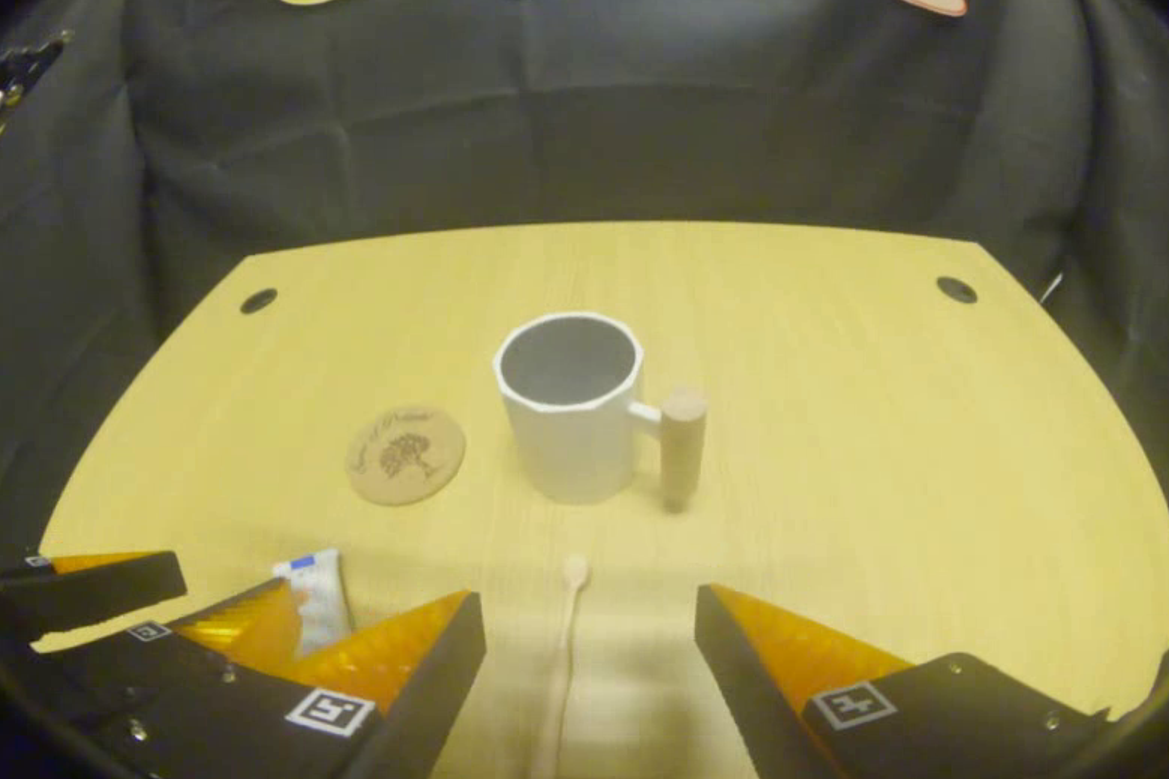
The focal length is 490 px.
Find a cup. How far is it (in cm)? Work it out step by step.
Position in the image: (572, 409)
Edges: (506, 405), (706, 411)
Size in the image = √((706 − 506)² + (411 − 405)²) = 200 px
Real size ≈ 9.0 cm
Distance from the camera = focal length × real size / size in the image = 490 × 9.0 / 200 = 22.1 cm
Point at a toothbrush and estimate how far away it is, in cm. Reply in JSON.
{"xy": [549, 751], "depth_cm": 18.7}
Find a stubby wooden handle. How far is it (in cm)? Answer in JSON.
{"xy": [682, 446], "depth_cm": 22.5}
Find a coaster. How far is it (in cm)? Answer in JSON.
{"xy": [405, 455], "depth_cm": 32.0}
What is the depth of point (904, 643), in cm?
20.5
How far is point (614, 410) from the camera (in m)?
0.227
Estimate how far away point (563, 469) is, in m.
0.261
